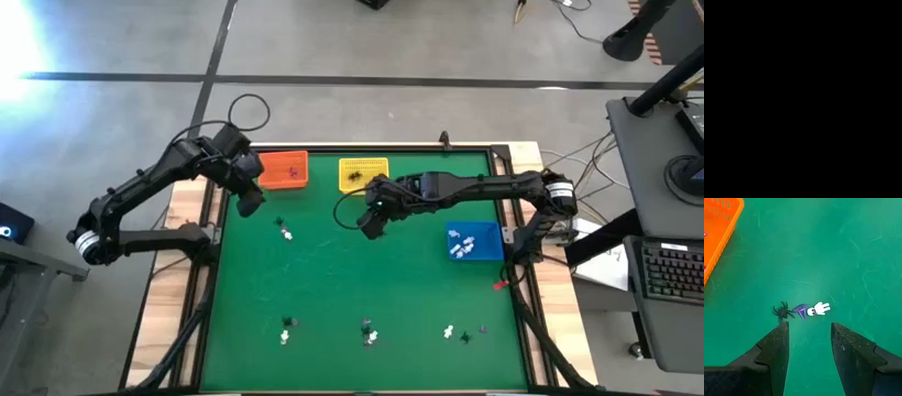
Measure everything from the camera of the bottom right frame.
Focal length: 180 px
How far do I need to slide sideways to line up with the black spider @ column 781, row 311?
2.9 centimeters to the left
